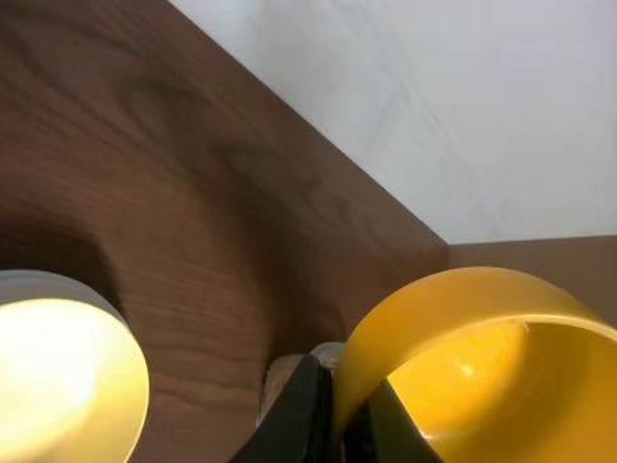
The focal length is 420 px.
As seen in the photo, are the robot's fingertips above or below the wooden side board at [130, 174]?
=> Below.
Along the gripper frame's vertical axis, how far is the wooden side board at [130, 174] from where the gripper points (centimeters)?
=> 3.4 cm down.
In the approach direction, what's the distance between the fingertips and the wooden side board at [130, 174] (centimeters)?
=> Roughly 25.1 cm.
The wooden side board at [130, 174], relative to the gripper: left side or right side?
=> Left.
